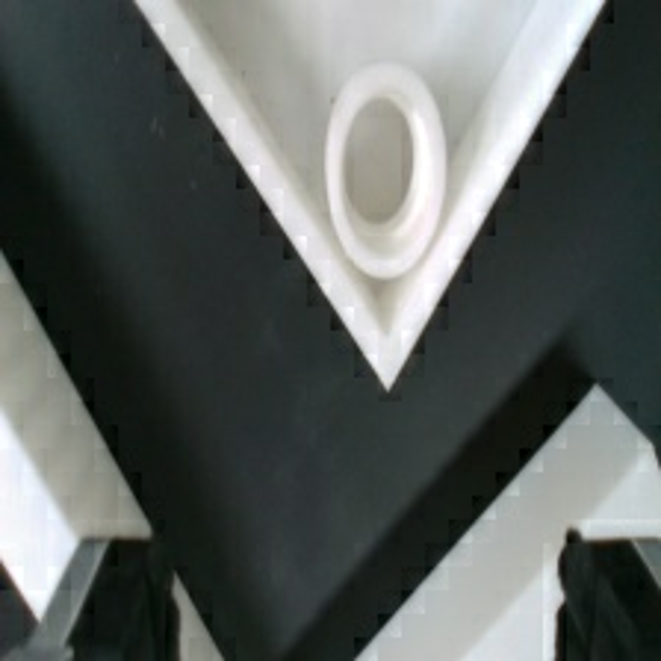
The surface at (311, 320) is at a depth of 0.160 metres.
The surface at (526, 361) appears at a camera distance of 0.168 metres.
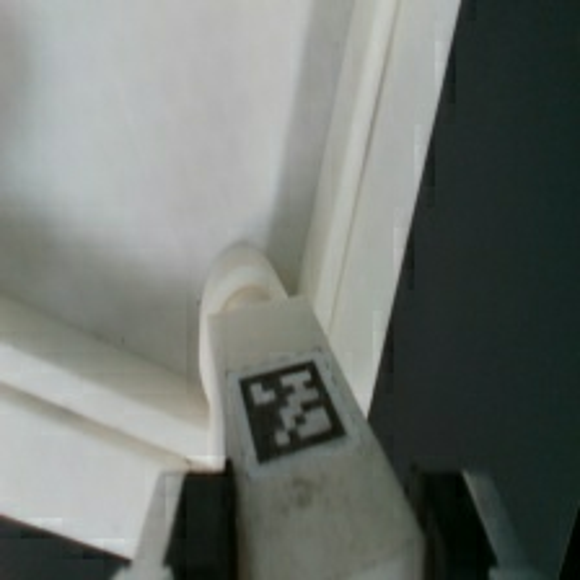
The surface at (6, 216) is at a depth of 0.138 metres.
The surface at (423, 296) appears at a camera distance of 0.182 metres.
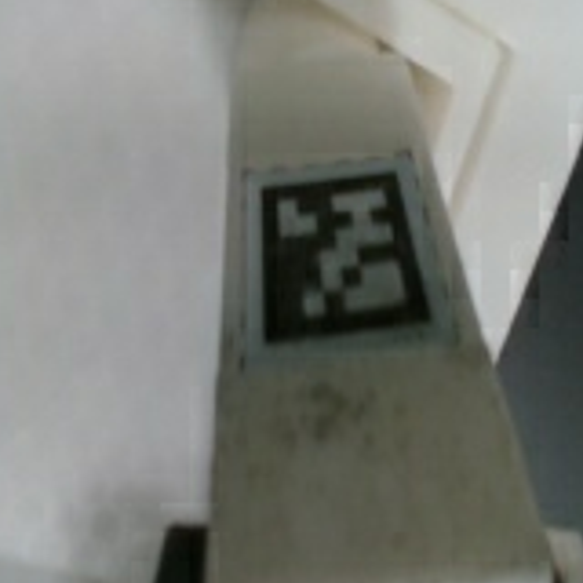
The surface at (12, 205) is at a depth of 0.135 metres.
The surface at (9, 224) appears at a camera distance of 0.136 metres.
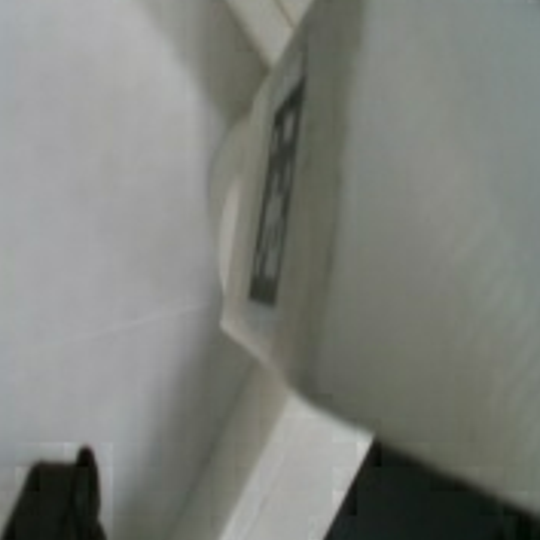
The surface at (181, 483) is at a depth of 0.160 metres.
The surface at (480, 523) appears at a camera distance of 0.198 metres.
